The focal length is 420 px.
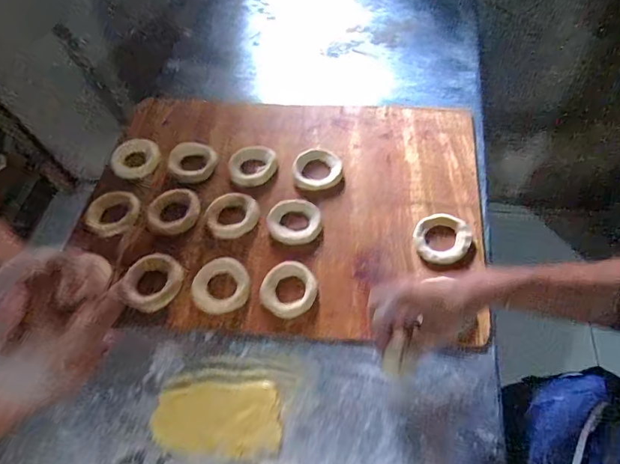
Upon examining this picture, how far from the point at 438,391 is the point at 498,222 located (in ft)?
0.92

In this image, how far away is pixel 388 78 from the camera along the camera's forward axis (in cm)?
83.7

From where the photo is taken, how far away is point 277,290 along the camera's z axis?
576 millimetres

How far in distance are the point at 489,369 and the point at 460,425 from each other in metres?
0.07

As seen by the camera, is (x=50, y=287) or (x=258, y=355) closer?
(x=50, y=287)

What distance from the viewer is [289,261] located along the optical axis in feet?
1.95

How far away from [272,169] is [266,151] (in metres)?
0.04

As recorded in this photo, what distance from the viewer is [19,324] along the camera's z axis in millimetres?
416

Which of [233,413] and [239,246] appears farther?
[239,246]

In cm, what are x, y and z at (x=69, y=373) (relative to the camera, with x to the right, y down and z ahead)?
(-22.3, 13.3, 43.1)

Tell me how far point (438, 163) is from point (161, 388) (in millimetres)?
510

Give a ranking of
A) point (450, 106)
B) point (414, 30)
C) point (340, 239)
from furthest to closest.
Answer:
point (414, 30) → point (450, 106) → point (340, 239)

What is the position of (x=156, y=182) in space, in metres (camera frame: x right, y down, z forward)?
(-0.247, -0.080, 0.722)

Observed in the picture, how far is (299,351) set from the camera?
21.41 inches

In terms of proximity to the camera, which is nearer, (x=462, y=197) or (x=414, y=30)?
(x=462, y=197)

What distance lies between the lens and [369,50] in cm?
86.8

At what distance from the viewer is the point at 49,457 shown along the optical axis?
53.4 cm

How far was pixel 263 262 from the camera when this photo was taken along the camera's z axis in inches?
23.87

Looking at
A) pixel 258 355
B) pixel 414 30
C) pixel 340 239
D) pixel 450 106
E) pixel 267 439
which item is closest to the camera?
pixel 267 439

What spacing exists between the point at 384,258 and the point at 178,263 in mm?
294

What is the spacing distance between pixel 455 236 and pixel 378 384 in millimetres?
230

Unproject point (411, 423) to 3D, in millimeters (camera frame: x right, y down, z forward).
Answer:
(117, 221, 476)

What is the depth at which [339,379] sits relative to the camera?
0.52 metres
